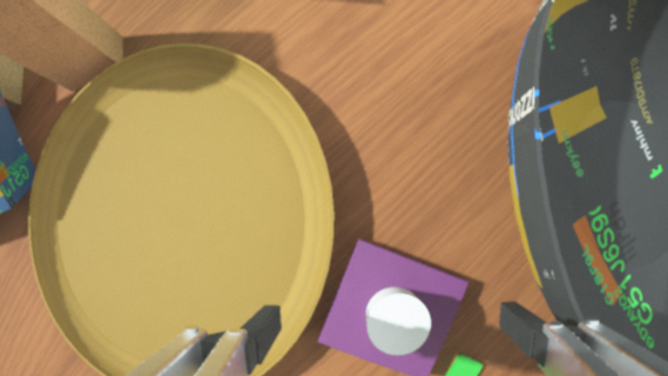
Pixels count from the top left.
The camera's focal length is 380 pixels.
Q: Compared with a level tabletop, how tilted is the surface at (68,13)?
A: 90 deg
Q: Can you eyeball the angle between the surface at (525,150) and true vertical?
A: 2 deg
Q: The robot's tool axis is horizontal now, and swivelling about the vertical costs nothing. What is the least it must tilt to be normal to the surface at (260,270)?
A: 90 deg
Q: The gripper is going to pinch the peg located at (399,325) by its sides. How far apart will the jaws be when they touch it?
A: 2.9 centimeters
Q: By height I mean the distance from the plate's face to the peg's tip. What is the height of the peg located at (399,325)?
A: 2.3 centimeters
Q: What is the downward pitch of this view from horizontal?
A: 82 deg
